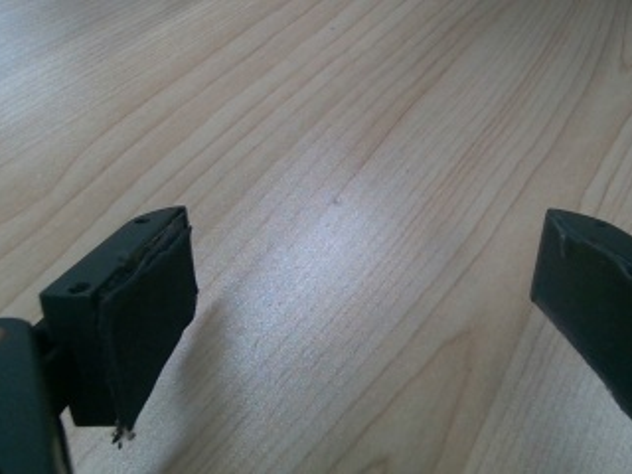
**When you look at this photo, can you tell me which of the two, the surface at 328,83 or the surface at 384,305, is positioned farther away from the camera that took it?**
the surface at 328,83

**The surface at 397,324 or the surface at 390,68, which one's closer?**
the surface at 397,324

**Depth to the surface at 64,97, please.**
approximately 15.3 cm

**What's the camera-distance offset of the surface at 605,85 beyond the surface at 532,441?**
approximately 6.2 cm

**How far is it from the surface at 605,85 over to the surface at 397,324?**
approximately 13.6 cm

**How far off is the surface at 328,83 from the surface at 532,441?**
approximately 13.2 cm

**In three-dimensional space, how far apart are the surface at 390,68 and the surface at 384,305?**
approximately 9.7 cm

